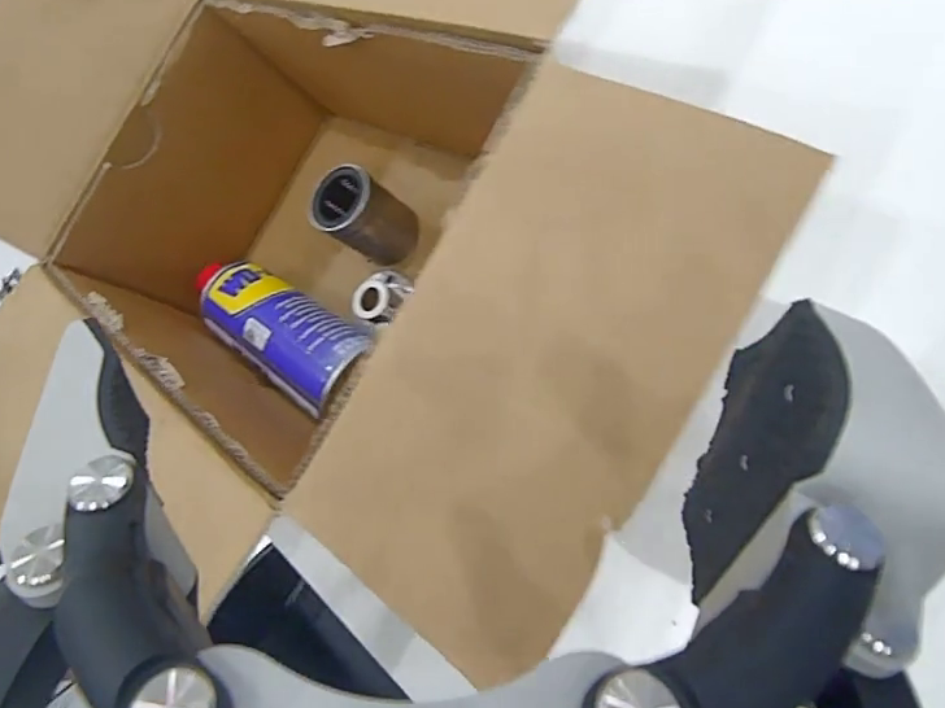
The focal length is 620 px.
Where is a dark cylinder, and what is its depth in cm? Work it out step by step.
Pixel: (362, 215)
Edge pixels: (319, 184), (416, 246)
Size in the image = √((416 - 319)² + (246 - 184)²) = 115 px
Real size ≈ 8.4 cm
Depth = focal length · real size / size in the image = 620 · 8.4 / 115 = 45.3 cm
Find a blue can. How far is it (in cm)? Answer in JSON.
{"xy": [287, 332], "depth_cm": 41.8}
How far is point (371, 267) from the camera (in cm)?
48.5
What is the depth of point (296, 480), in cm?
26.5
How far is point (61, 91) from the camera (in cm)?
46.6
